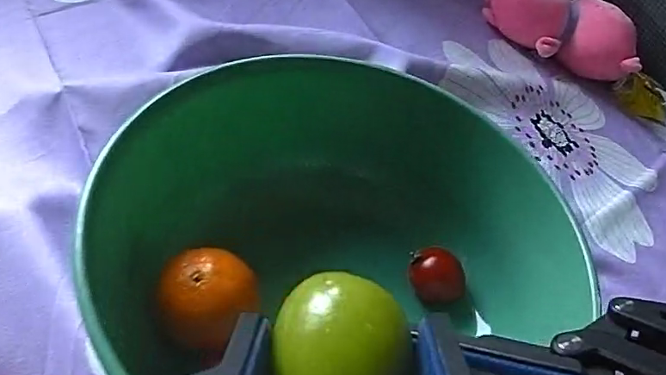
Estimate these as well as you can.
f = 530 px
If a tape measure were stretched from the orange tangerine located at (x=206, y=295) to the small red cherry tomato located at (x=436, y=275), which way would it unroll in the image, right or left?
right
Suppose the orange tangerine located at (x=206, y=295) leans over sideways onto the smooth green oval fruit located at (x=342, y=361). Which side of the orange tangerine located at (x=206, y=295) should be propped, right or left, camera's view?
right
Sorting detections by x ascending, would the round green plastic bowl located at (x=528, y=175) come after or before an object sitting exactly at the image centre?
after
